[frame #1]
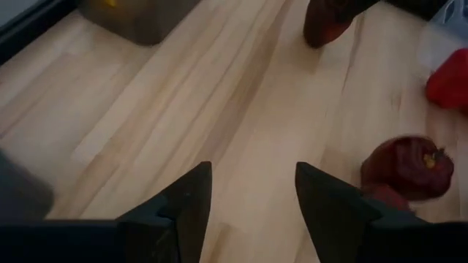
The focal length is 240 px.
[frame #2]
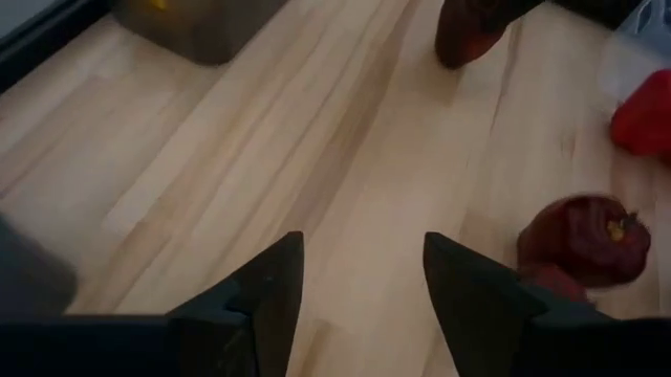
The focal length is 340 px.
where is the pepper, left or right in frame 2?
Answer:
Right.
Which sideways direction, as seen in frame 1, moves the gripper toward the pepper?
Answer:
Right.
